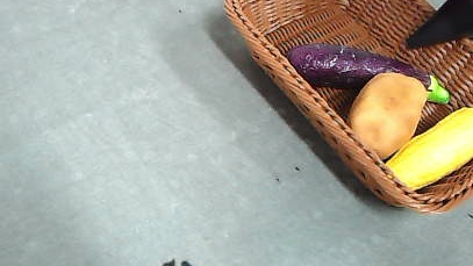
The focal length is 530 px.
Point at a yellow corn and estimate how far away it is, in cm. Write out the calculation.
Pixel: (445, 148)
Endpoints: (431, 127), (459, 168)
Apparent size = sqrt((459 - 431)^2 + (168 - 127)^2) = 50 px
Real size: about 4.4 cm
Depth = focal length * real size / apparent size = 530 * 4.4 / 50 = 46.6 cm
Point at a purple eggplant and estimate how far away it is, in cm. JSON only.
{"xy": [348, 66], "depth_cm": 52.0}
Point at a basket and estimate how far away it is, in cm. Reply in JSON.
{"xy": [332, 129], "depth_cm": 46.6}
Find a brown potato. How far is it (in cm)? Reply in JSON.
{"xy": [387, 113], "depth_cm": 47.6}
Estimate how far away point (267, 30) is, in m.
0.601
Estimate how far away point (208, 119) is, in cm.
53.0
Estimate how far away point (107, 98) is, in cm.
53.6
